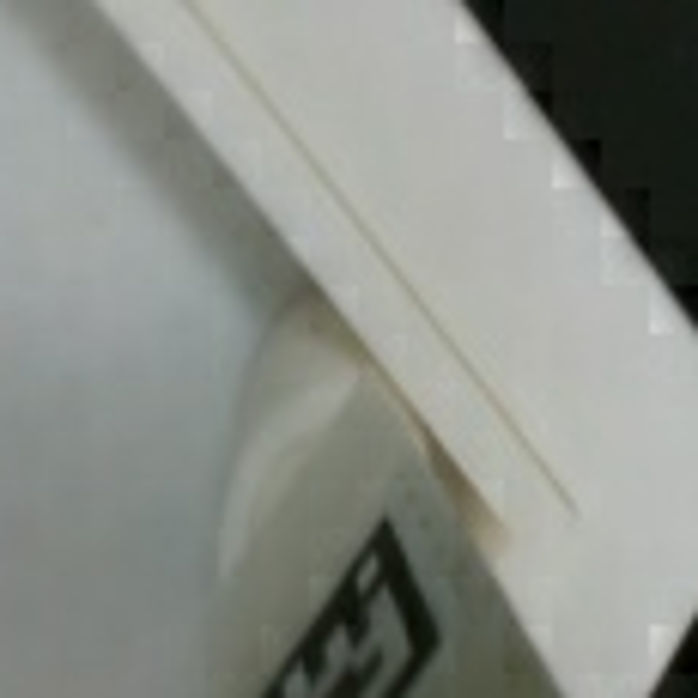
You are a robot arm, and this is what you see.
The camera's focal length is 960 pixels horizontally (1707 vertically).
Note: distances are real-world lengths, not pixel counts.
Please give distance of point column 172, row 124 from point column 670, row 494. A rough figure will do. Answer: About 83 mm.
is point column 9, row 415 further away than 90 mm from cam Answer: Yes.
What's the depth of point column 670, row 494 in this frame? A rough figure will do. Answer: About 140 mm.
From where this photo was taken, how far away is point column 385, row 51? A rough figure will do. Answer: About 128 mm.
How far is point column 9, row 415 located from point column 385, row 51? A rough figure will do. Answer: About 79 mm.
How far does the camera sit from point column 124, row 75? A rough figure will do. Answer: About 155 mm.
At what distance from the camera does point column 609, row 397 appear? A rough figure will do. Answer: About 137 mm.
